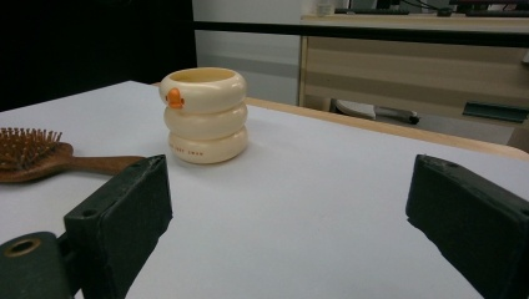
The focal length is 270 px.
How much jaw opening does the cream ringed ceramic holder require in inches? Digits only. 3.8
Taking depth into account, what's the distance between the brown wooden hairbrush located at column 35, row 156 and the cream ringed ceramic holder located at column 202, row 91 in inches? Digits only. 8.1
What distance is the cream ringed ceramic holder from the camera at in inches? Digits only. 11.2
